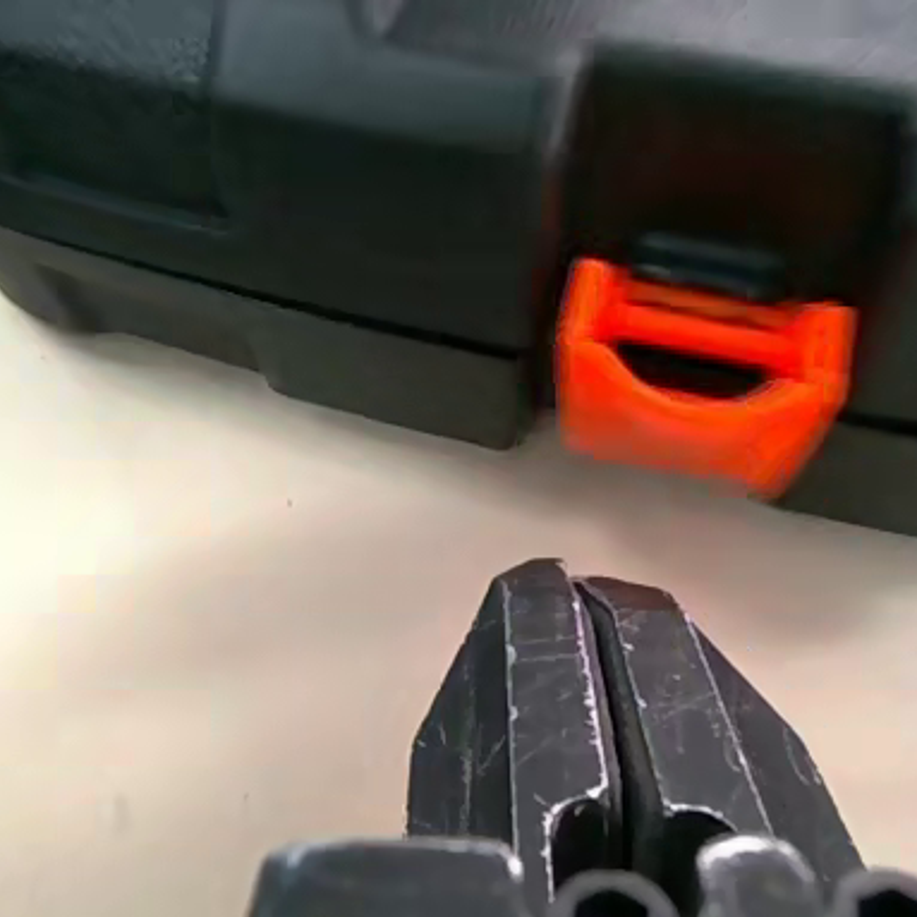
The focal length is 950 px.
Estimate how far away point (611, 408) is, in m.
0.11
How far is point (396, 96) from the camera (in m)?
0.10
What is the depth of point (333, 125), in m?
0.10
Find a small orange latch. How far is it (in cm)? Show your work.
Location: (752, 441)
Edges: (681, 471), (714, 295)
Span in the image = sqrt((714 - 681)^2 + (471 - 295)^2) = 179 px
Real span: about 2.0 cm
Depth = focal length * real span / span in the image = 950 * 2.0 / 179 = 10.6 cm
